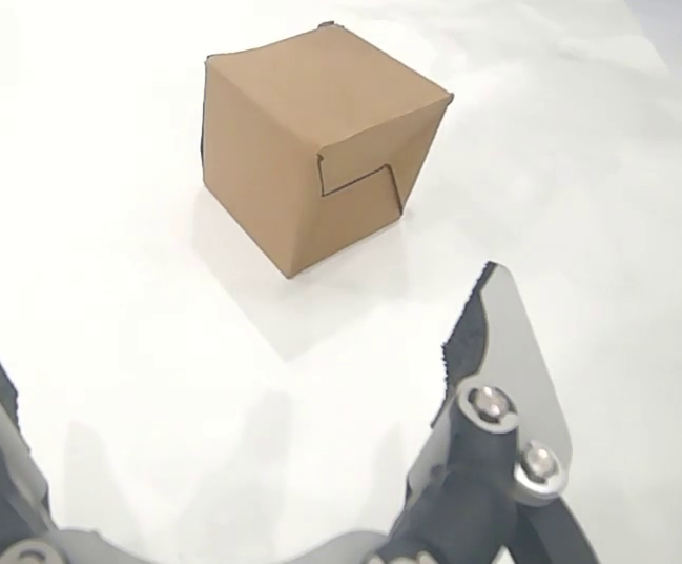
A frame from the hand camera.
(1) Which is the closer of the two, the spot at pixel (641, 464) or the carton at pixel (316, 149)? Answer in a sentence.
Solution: Between the carton at pixel (316, 149) and the spot at pixel (641, 464), the nearer to the camera turns out to be the carton at pixel (316, 149).
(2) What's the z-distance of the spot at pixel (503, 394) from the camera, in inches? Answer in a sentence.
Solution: The camera is separated from the spot at pixel (503, 394) by 3.7 in.
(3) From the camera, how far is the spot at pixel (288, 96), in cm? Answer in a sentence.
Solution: The spot at pixel (288, 96) lies at roughly 21.8 cm from the camera.
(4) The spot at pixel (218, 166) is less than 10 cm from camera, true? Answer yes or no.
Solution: No.
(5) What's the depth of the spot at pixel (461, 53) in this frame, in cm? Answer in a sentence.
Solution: The spot at pixel (461, 53) lies at roughly 42.7 cm from the camera.
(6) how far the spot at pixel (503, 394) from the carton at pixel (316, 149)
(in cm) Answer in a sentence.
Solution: The spot at pixel (503, 394) and the carton at pixel (316, 149) sit about 13.2 cm from each other.
